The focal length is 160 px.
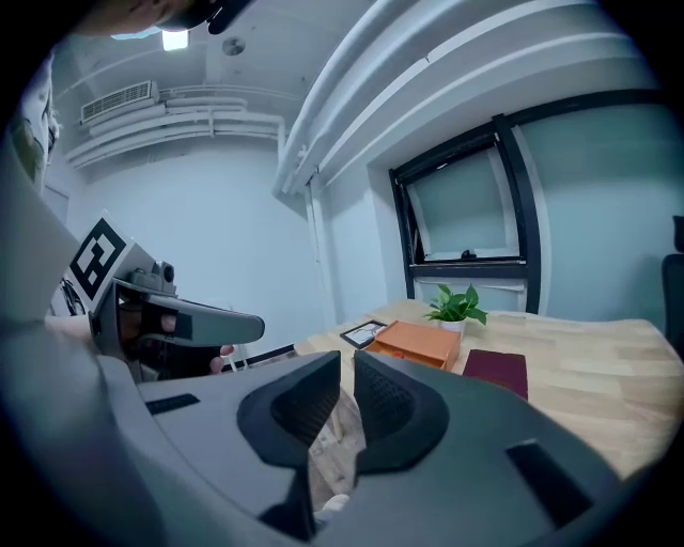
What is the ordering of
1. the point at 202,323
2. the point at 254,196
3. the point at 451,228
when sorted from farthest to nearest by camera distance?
the point at 254,196, the point at 451,228, the point at 202,323

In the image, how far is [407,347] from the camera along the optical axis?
1.417ft

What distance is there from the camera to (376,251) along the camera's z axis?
1243 millimetres

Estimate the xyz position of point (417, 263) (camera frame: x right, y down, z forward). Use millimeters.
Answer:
(644, -79, 1332)

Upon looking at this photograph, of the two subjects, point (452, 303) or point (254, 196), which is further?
point (254, 196)

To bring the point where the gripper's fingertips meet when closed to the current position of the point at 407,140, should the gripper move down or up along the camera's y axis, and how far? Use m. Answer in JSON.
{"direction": "up", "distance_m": 0.922}

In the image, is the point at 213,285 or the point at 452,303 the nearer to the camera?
the point at 452,303

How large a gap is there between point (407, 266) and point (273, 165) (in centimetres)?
209.0

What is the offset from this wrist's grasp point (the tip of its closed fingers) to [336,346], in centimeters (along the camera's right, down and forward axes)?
(-2.3, 25.3, 52.2)

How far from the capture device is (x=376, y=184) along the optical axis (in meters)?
1.196

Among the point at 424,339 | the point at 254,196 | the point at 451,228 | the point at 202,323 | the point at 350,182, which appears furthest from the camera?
the point at 254,196

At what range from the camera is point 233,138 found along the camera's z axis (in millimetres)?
1499

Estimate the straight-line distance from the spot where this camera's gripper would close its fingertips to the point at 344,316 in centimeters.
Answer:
187.0

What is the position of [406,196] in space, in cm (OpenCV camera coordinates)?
(54.9, -66.5, 127.4)

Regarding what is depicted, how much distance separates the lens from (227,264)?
1.578 meters

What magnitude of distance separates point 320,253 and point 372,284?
653 millimetres

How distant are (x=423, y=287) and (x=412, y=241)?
41.0 cm

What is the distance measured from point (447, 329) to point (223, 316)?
58.8 centimetres

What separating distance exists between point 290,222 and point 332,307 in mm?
1188

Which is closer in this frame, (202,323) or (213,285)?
(202,323)

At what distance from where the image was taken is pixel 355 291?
5.297 ft

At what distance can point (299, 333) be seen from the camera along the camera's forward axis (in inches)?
78.97

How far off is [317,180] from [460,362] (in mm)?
1868

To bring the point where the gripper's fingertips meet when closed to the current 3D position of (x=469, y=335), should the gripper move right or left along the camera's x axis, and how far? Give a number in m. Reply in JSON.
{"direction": "right", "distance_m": 0.476}

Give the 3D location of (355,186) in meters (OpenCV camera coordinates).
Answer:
(0.106, -0.761, 1.326)

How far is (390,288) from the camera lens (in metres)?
1.253

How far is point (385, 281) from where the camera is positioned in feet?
4.012
